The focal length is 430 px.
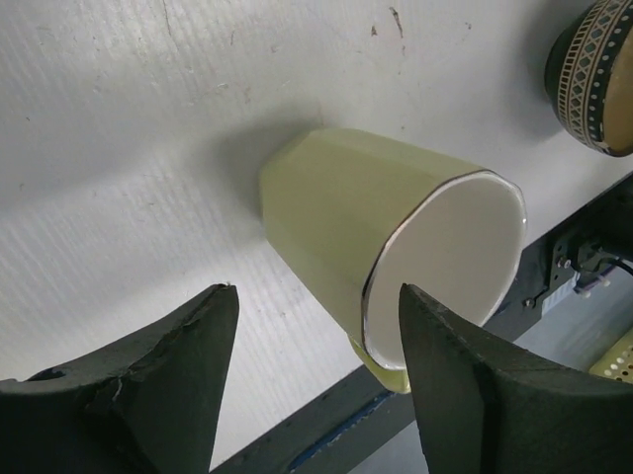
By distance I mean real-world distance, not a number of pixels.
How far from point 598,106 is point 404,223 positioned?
0.680 ft

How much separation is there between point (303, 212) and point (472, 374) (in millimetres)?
114

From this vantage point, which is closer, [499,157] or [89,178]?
[89,178]

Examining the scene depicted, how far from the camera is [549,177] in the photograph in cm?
37.3

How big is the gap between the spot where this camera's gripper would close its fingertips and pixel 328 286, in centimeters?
1.0

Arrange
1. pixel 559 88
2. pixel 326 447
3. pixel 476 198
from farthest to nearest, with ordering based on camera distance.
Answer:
pixel 326 447 → pixel 559 88 → pixel 476 198

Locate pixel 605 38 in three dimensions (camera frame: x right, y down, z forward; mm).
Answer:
(171, -118, 250)

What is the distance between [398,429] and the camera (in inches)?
16.43

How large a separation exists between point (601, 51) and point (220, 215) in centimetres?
24.3

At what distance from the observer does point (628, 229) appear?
42.1cm

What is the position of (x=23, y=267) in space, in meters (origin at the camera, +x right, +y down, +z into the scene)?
(-0.127, 0.013, 0.185)

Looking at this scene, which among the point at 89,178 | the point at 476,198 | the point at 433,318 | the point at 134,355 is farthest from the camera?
the point at 89,178

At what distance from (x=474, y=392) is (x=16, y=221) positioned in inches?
7.34

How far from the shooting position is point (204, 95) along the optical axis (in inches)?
7.72

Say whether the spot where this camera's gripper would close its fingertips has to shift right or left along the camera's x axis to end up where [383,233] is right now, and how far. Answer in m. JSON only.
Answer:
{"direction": "right", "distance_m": 0.021}

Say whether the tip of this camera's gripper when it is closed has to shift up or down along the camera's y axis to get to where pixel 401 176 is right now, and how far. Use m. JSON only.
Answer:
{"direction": "up", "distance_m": 0.042}

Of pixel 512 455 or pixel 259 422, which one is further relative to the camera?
pixel 259 422

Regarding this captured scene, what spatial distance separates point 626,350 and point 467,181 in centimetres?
69.3

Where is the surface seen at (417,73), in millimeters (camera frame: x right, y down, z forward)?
(60, -97, 254)

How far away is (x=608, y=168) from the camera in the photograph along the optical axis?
16.65 inches

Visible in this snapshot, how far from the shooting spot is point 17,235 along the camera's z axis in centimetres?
17.9

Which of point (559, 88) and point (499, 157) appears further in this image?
point (499, 157)

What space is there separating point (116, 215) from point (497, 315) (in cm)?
36.7

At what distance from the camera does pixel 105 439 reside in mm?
60

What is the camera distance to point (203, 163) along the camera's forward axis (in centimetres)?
20.9

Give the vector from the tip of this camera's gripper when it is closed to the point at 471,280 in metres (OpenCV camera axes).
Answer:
(0.068, -0.001, 0.039)

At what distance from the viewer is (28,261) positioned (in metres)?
0.185
